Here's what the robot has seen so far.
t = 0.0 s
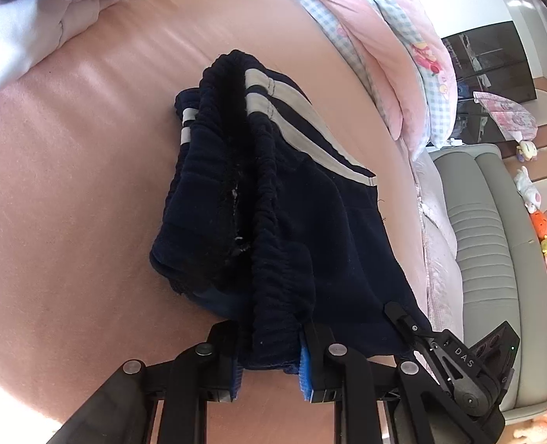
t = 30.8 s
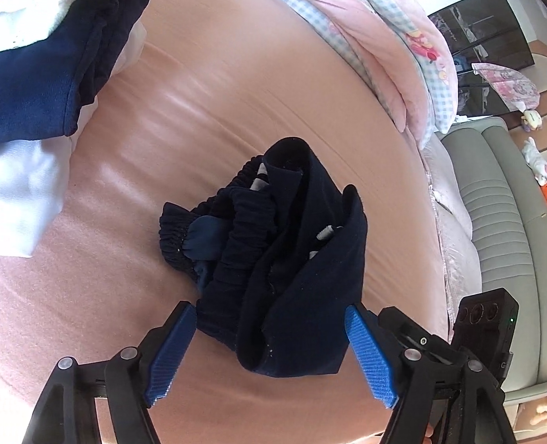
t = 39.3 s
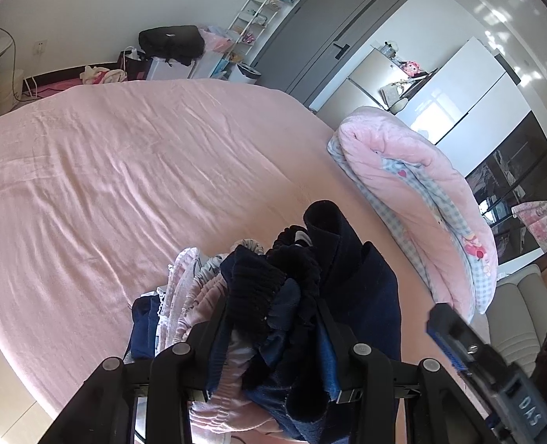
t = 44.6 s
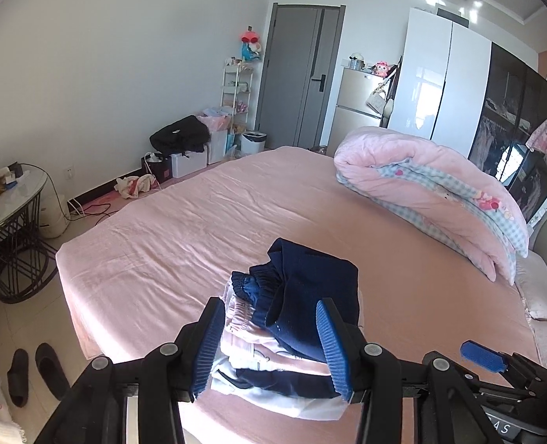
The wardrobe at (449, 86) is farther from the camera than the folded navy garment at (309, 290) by 1.121 meters.
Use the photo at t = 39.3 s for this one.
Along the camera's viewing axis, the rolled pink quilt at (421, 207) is 0.714 meters out.
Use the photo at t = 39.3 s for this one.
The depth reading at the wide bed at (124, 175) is 0.319 meters.
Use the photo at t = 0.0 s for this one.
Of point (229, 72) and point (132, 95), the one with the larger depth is point (229, 72).
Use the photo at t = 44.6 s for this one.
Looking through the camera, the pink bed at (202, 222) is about 0.670 meters away.
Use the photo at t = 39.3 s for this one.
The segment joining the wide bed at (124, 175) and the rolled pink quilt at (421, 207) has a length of 0.826 meters.
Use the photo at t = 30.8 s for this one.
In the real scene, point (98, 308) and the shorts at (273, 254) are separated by 0.105 meters, point to point.
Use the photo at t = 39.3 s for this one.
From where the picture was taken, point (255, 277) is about 0.109 meters away.
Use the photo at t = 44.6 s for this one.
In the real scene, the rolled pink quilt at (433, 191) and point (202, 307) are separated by 0.877 meters, point to point.
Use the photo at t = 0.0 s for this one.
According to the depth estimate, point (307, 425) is 0.116 meters from the camera.
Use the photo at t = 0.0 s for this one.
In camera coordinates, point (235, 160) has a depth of 0.118 meters.
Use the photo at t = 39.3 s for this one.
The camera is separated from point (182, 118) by 0.513 meters.
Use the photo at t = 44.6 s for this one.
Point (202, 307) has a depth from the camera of 0.430 meters.
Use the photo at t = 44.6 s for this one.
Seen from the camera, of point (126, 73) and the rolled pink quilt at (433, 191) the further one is point (126, 73).
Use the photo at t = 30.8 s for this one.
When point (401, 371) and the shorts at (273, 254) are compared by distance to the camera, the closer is point (401, 371).
